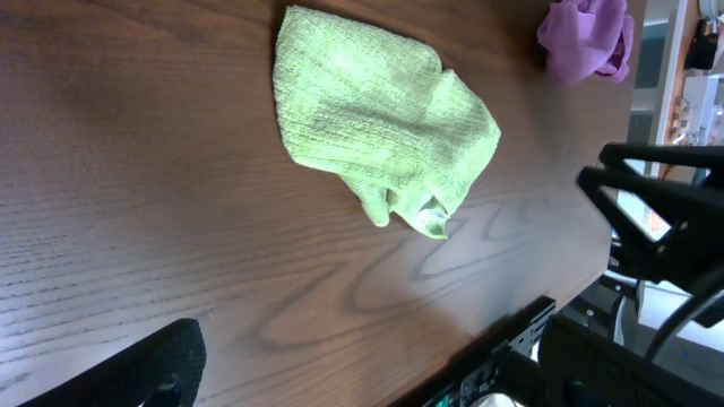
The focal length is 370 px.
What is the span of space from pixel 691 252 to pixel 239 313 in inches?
11.81

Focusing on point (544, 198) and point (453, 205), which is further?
point (544, 198)

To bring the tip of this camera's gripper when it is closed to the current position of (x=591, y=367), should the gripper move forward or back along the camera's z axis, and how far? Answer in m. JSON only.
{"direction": "back", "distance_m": 0.026}

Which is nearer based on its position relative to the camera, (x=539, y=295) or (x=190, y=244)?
(x=190, y=244)

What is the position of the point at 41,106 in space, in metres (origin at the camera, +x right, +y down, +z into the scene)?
(-0.167, -0.050, 0.187)

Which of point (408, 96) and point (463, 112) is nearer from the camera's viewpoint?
point (408, 96)

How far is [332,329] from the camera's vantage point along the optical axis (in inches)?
13.72

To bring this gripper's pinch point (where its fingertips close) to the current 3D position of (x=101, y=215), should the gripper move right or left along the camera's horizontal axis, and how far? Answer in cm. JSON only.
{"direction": "left", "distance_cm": 15.3}

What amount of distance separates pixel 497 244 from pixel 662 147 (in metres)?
0.293

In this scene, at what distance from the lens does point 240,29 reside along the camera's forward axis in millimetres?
245

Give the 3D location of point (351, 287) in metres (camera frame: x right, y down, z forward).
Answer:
(-0.013, 0.080, 0.355)

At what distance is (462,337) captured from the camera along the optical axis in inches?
20.18

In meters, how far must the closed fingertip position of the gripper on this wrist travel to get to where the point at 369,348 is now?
0.317

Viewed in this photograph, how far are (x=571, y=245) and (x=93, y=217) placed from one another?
780 mm

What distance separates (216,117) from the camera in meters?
0.245

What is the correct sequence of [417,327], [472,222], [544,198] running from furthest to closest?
[544,198] > [472,222] > [417,327]

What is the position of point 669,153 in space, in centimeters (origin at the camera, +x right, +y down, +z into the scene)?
(21.0, -3.5, 25.1)

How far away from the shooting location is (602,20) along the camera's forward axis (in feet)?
1.679

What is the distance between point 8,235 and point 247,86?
157mm

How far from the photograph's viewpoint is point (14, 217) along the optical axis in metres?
0.188

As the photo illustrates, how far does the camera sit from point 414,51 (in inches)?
13.13

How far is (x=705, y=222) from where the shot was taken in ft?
0.671

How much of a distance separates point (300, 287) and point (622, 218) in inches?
9.70

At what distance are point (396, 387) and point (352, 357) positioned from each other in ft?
0.321

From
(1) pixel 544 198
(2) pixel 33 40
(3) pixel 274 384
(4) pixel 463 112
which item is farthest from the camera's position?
(1) pixel 544 198

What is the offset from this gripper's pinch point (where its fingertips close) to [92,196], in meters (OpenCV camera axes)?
(-0.155, -0.038, 0.113)

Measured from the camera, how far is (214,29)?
0.234 m
